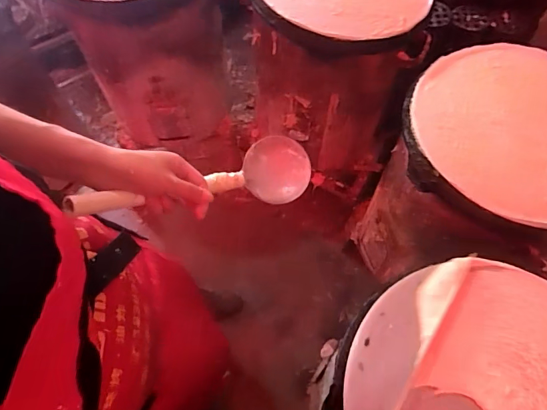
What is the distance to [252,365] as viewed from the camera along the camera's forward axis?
1.256 m

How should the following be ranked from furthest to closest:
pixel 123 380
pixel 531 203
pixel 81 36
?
pixel 81 36, pixel 531 203, pixel 123 380

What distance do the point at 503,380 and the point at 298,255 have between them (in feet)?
3.324

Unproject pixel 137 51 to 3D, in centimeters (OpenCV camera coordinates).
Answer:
(-30.4, -34.6, 92.0)

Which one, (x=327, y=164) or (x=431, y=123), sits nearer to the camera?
(x=431, y=123)

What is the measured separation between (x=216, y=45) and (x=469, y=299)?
0.835m

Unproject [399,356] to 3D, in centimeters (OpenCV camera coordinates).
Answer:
(15.7, 18.9, 50.0)

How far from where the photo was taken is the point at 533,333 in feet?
1.697

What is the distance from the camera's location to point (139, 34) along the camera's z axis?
87.5 centimetres

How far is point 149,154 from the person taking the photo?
1.413 ft

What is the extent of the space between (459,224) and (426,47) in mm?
439

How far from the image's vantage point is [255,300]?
4.605 feet

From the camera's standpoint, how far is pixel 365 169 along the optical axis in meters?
1.207

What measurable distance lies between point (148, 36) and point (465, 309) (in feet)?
2.642

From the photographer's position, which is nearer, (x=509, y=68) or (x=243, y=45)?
(x=509, y=68)

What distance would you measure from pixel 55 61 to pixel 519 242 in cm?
182.9

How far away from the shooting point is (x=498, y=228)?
0.625m

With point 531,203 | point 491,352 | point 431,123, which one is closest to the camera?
point 491,352

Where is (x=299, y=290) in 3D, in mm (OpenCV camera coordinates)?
(92, 302, 1424)

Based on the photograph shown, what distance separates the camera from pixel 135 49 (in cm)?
91.8

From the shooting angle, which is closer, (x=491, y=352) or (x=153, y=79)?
(x=491, y=352)

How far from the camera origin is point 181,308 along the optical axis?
707 millimetres

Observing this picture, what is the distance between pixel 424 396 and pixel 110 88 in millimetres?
990
